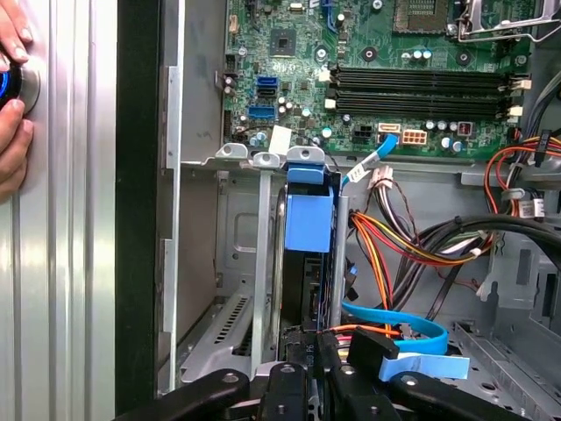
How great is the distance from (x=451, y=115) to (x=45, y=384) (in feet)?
1.58

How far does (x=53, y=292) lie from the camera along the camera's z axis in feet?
1.17

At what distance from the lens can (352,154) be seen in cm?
30.4

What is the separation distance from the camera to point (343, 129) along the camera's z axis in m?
0.29

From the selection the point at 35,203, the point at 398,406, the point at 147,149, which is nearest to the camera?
the point at 398,406

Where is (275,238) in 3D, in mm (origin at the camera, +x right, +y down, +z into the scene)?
(-2, 12, 172)

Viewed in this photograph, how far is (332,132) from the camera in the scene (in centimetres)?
29.5

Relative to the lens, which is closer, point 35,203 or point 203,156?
point 203,156

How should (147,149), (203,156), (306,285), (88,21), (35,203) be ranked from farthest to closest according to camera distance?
(35,203) > (88,21) > (203,156) > (306,285) > (147,149)

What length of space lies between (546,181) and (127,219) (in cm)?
27.3

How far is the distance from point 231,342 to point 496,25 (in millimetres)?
313

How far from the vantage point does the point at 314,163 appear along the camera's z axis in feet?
0.52

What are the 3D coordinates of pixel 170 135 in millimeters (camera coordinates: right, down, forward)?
(-49, -36, 155)

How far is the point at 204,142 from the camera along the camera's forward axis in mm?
268

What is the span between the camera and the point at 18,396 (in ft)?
1.22

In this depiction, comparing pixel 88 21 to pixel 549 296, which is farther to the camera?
pixel 88 21

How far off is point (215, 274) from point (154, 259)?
0.556ft

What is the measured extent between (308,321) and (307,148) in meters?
0.09

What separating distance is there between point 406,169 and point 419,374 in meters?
0.22

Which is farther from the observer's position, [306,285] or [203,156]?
[203,156]

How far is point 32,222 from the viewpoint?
0.35m

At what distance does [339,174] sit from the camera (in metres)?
0.17

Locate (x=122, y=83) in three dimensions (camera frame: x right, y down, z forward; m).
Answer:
(-0.068, -0.057, 0.149)
